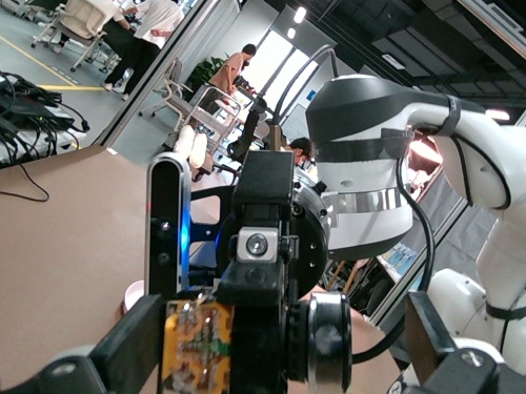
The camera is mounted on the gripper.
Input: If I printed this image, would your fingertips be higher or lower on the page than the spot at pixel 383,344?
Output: Higher.
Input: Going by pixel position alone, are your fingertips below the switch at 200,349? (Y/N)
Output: N.
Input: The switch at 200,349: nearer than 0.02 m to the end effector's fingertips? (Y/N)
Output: N.
